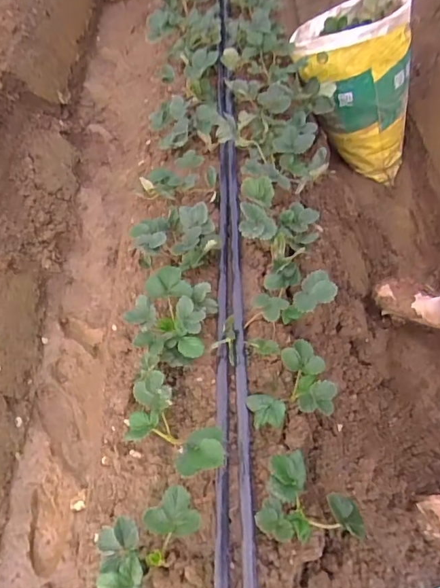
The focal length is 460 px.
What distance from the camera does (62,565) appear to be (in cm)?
101.4

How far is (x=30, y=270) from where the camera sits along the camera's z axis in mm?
1330

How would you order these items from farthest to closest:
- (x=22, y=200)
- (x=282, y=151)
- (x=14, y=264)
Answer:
(x=22, y=200)
(x=14, y=264)
(x=282, y=151)

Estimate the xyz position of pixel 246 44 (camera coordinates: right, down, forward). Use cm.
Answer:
(7.5, -71.6, 130.8)

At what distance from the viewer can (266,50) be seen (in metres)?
1.313

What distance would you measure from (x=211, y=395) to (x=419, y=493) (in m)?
0.528

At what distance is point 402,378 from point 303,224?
1.619ft

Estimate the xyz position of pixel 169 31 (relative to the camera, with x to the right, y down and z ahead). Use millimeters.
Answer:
(-159, -825, 1426)

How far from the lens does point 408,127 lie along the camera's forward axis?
158.2 cm

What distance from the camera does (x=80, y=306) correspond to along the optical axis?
4.495 ft

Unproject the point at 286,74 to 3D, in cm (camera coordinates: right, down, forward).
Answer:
(18.4, -61.3, 127.4)

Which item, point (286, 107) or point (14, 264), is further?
point (14, 264)

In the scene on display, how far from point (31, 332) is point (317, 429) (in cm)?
82.0

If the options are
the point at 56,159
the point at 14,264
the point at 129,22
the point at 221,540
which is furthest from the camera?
the point at 129,22

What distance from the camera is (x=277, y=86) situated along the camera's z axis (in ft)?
3.821

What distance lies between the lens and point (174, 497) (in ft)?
2.305

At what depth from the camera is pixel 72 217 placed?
150.1 cm

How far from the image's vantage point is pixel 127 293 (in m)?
1.007

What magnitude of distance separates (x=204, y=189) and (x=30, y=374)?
26.54 inches

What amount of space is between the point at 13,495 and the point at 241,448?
64.0 centimetres

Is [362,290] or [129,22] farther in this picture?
[129,22]

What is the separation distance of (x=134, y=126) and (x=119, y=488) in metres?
1.488
